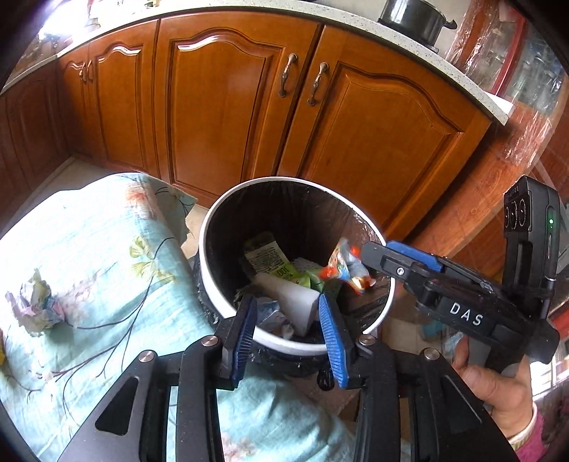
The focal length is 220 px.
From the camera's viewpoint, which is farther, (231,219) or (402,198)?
(402,198)

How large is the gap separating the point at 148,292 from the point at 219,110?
51.6cm

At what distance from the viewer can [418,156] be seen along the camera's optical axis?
0.437 meters

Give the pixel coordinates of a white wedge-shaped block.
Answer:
(295, 302)

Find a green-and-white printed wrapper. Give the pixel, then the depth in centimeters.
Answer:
[270,255], 27.4 centimeters

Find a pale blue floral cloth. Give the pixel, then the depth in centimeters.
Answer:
(107, 248), 17.5 centimeters

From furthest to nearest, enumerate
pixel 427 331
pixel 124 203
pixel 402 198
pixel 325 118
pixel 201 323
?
1. pixel 427 331
2. pixel 402 198
3. pixel 325 118
4. pixel 124 203
5. pixel 201 323

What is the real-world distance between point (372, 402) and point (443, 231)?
822mm

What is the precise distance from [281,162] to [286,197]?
0.343 meters

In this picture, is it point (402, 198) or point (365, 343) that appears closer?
point (365, 343)

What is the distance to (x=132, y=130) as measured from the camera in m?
0.601

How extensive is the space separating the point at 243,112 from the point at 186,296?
1.589 feet

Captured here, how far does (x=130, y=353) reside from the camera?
0.129m

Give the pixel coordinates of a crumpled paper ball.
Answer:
[36,306]

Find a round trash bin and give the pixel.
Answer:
[210, 255]

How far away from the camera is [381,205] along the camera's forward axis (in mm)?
579

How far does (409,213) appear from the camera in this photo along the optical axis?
58.8cm

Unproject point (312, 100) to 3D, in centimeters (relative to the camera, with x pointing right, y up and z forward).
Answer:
(5.8, 31.7, 41.4)

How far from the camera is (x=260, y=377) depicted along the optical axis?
0.158m

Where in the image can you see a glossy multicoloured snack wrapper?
(347, 270)

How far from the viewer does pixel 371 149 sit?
46.7 centimetres

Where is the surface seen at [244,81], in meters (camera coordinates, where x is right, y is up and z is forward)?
(-0.100, 0.385, 0.418)

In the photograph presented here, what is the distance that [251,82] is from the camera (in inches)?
16.38
